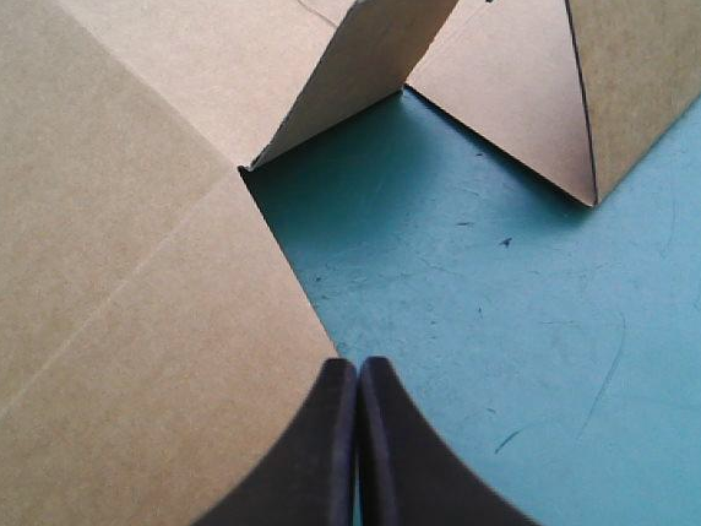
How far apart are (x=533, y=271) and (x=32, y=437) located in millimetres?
200

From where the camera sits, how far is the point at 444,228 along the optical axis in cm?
25.9

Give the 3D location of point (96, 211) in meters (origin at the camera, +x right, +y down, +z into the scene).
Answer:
(-0.099, -0.020, 0.235)

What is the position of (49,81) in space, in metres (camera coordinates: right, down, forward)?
(-0.126, -0.076, 0.253)

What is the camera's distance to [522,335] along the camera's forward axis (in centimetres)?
24.2

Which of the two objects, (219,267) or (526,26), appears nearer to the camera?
(219,267)

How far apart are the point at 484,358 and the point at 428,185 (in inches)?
3.09

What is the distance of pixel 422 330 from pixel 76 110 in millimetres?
167

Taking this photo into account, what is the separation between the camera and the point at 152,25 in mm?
272

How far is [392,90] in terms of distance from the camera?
276 millimetres

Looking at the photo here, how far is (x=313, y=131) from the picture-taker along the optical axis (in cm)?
25.5

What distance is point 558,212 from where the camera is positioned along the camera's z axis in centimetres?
25.9

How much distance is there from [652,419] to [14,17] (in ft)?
1.014

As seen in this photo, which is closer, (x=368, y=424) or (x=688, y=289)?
(x=368, y=424)

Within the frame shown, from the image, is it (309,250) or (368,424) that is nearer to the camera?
(368,424)

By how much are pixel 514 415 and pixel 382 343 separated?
0.056 meters

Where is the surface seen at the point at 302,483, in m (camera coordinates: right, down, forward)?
(-0.006, 0.028, 0.077)

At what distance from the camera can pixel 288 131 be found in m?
0.233

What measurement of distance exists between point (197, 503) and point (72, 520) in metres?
0.042

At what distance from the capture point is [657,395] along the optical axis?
0.763 ft

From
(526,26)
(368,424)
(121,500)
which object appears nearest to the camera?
(368,424)

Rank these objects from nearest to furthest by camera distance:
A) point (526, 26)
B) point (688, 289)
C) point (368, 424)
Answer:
point (368, 424)
point (688, 289)
point (526, 26)

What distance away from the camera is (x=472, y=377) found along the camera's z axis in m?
0.238
